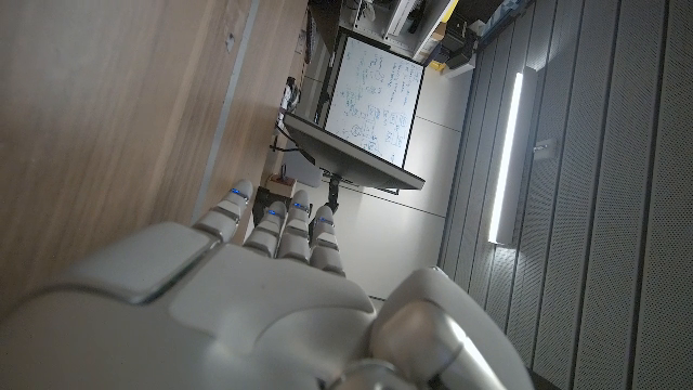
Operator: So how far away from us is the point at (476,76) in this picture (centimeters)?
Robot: roughly 253 centimetres
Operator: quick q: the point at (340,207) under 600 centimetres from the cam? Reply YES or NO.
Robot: YES
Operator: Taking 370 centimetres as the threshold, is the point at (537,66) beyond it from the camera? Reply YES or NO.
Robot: NO
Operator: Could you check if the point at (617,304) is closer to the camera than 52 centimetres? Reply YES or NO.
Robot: NO
